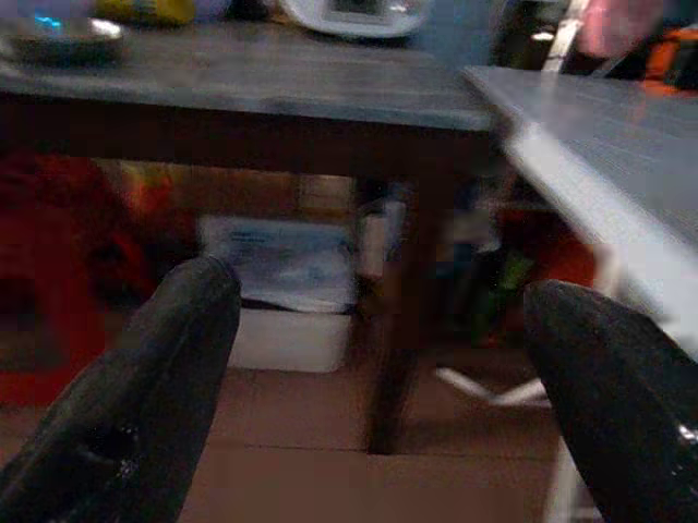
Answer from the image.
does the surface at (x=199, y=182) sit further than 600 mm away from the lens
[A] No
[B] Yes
B
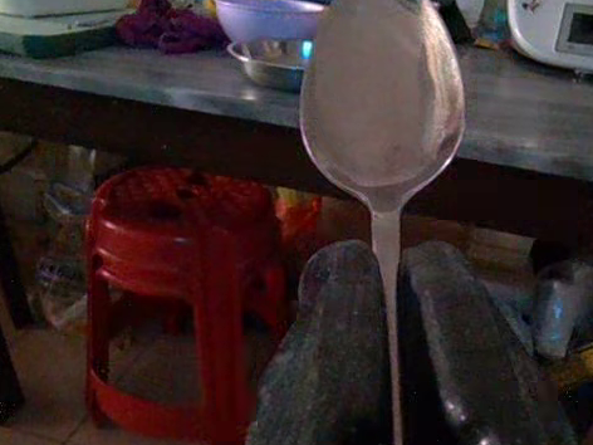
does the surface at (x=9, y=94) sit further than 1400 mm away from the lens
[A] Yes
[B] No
B
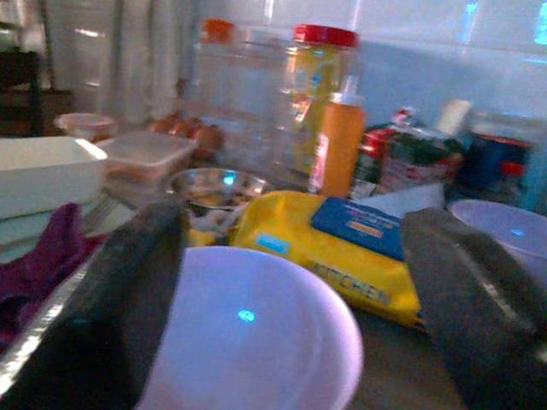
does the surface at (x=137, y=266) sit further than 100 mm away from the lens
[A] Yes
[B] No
B
